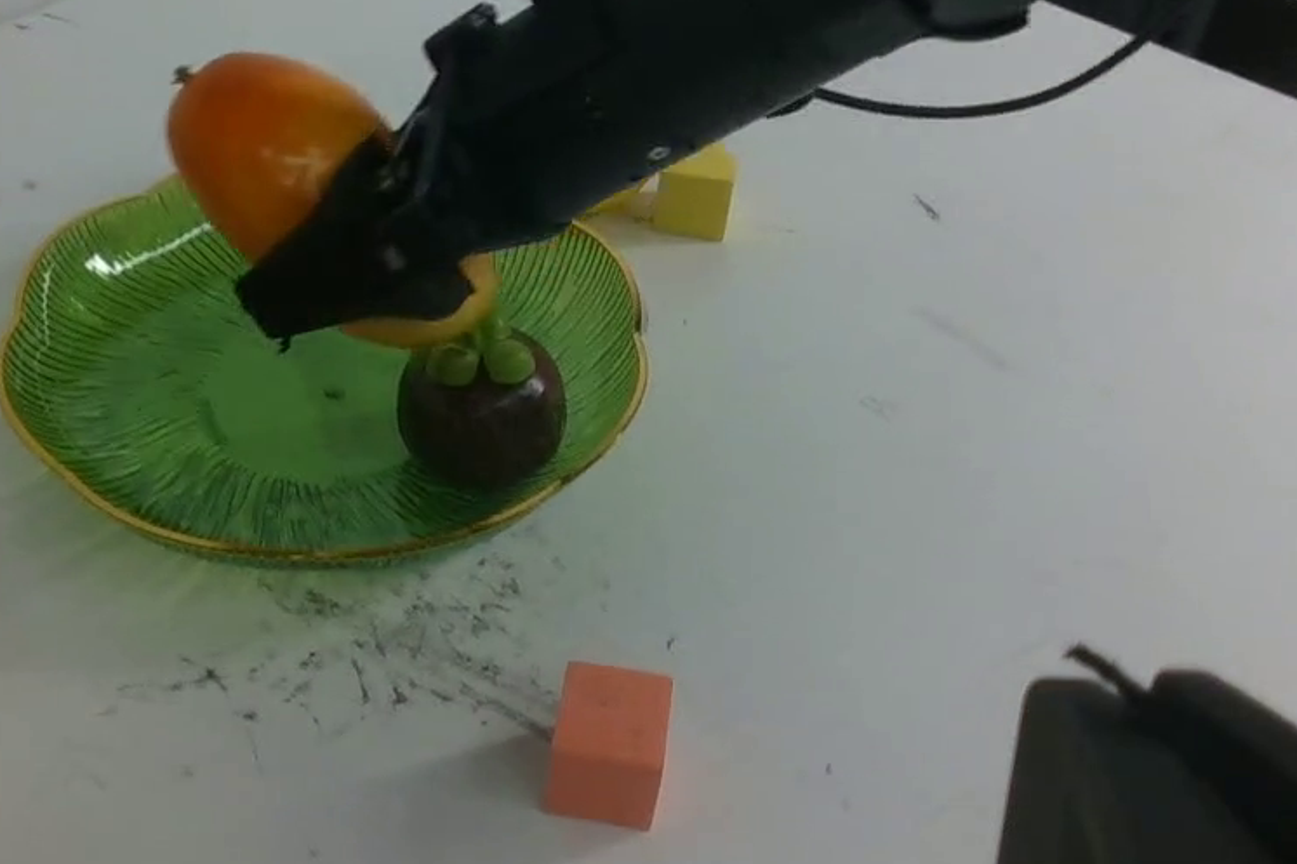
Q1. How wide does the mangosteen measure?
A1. 2.4 inches

